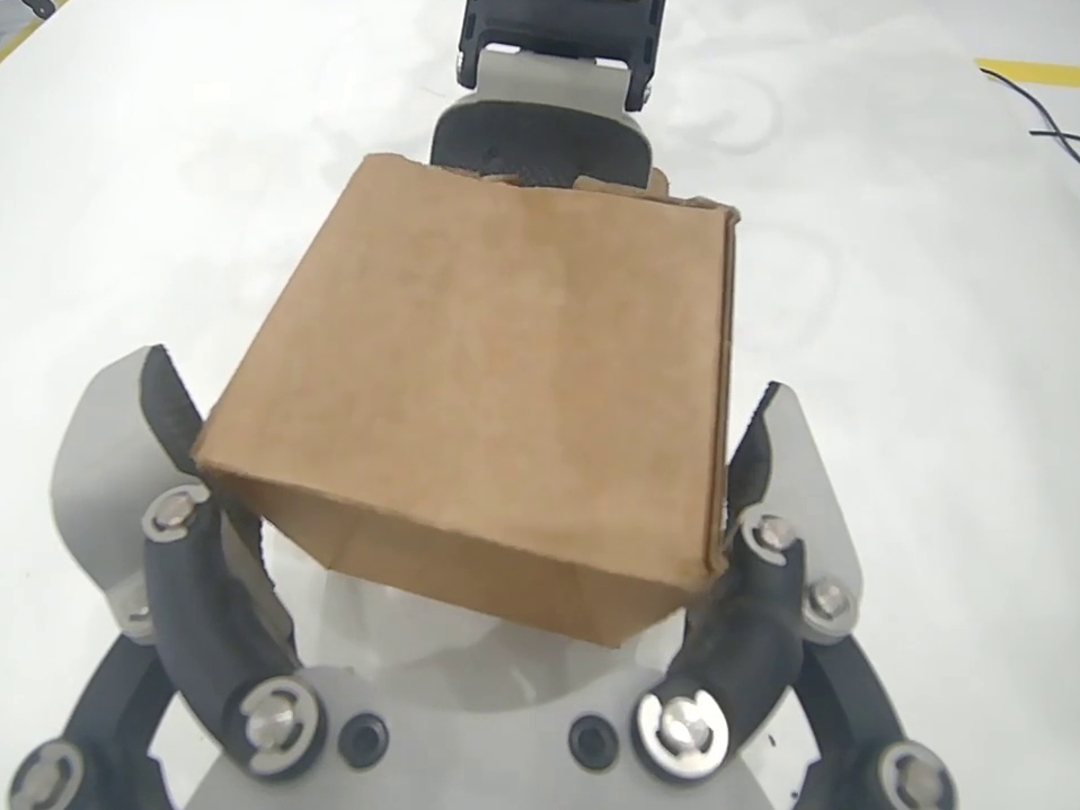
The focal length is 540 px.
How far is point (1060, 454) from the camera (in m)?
0.160
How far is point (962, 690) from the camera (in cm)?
12.6
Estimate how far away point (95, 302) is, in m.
0.210
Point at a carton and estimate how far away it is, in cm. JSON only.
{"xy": [485, 379], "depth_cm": 9.0}
